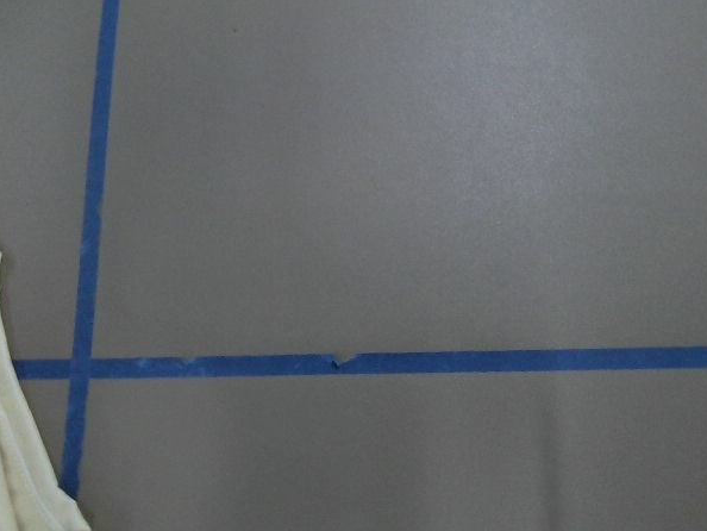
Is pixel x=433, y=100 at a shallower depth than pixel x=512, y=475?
No

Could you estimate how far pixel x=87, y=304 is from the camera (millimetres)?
Looks like 283 mm.

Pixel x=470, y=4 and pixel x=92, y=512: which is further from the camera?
That's pixel x=470, y=4.

